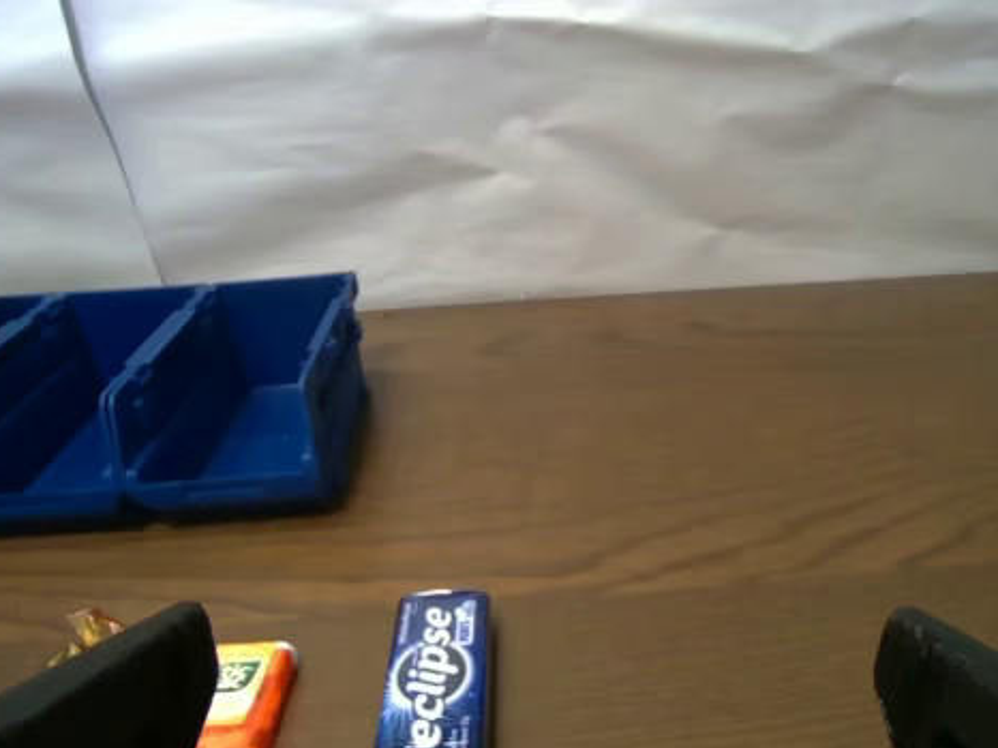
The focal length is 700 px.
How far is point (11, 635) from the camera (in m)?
0.318
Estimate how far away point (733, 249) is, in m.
0.613
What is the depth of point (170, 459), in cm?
38.4
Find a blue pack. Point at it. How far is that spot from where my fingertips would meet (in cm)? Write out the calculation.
Where the fingertips would meet: at (552, 608), depth ≈ 9.9 cm
Blue pack: at (437, 689), depth ≈ 25.6 cm
Ahead = object depth − fingertip depth = 25.6 − 9.9 = 15.7 cm
Right of the fingertips ≈ -4.1 cm
Down from the fingertips ≈ 7.8 cm
Straight-line distance = √(ahead² + right² + down²) = √(15.7² + (-4.1)² + 7.8²) = 18.0 cm
